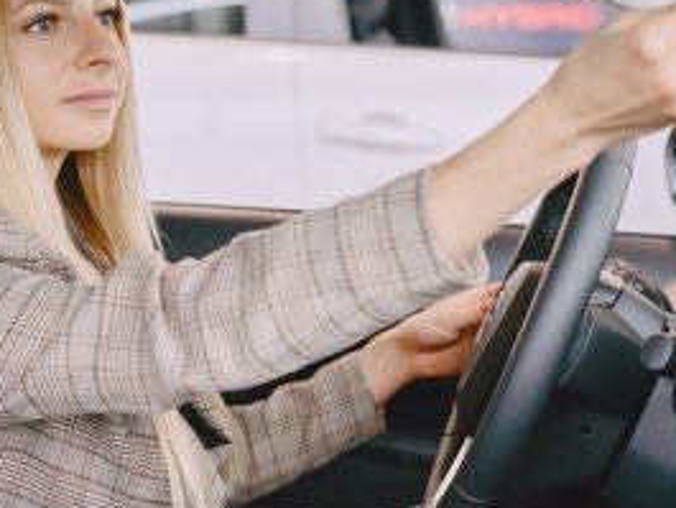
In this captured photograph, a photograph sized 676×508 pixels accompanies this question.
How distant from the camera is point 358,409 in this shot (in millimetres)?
1762

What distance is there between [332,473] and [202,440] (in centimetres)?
40

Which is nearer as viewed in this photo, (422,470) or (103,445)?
(103,445)

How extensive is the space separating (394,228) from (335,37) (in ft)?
8.29

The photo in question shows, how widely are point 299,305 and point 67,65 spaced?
1.81ft

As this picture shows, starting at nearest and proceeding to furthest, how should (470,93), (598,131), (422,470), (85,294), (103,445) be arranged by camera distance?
(598,131)
(85,294)
(103,445)
(422,470)
(470,93)

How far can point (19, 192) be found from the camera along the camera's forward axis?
142 cm

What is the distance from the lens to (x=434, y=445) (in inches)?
80.7

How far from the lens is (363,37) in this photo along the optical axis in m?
3.52

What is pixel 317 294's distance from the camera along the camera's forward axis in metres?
1.04

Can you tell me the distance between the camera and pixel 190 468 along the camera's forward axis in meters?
1.46

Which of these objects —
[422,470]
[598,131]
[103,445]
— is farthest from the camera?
[422,470]

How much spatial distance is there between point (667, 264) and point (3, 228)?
3.82 feet

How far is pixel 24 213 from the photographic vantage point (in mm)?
1420

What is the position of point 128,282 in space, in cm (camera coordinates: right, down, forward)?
(-15, 2, 113)

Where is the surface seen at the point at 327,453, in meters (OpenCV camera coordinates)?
(-0.01, 0.23, 1.76)

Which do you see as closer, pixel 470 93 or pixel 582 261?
pixel 582 261

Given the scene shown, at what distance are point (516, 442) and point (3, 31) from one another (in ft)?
1.99

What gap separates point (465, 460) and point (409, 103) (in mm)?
2157

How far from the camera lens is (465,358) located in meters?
1.74

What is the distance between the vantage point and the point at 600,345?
1444 millimetres

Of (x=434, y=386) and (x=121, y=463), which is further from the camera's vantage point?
(x=434, y=386)

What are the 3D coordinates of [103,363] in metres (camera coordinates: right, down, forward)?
(-0.17, 0.08, 1.11)
